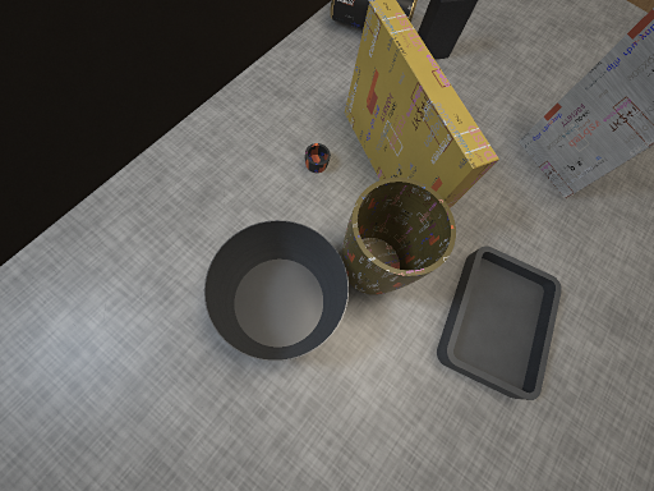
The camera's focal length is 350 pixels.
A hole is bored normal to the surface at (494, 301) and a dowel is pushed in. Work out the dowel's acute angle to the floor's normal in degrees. 0°
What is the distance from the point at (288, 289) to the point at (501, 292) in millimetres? 261mm
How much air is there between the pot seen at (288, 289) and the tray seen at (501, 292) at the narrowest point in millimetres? 127mm
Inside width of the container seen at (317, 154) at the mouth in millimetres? 26mm
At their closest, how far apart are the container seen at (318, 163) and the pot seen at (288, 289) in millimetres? 113mm
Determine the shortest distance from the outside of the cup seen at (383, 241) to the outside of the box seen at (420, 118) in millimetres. 16mm
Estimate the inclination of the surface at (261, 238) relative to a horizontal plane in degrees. 80°
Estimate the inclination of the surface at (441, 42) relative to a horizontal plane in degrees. 90°
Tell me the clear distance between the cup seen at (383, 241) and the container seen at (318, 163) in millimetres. 98mm
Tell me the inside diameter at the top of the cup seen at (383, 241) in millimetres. 86mm
